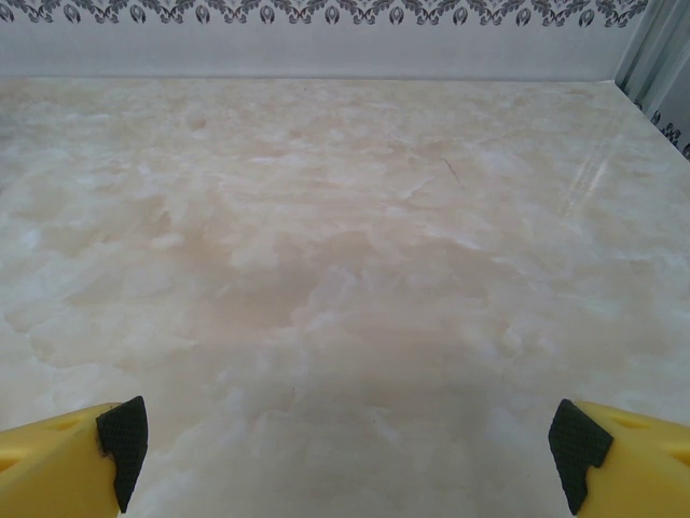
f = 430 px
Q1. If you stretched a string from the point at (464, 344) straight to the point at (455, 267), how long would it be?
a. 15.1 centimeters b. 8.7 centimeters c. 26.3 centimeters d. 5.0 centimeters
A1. d.

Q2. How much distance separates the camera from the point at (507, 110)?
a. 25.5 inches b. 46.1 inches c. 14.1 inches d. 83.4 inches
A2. c.

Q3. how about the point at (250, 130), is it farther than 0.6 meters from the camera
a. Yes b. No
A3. b.

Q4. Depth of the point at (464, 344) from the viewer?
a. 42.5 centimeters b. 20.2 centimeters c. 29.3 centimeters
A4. b.

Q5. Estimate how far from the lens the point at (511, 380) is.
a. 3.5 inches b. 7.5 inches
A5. b.

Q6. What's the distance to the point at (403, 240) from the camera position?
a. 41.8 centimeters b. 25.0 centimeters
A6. b.

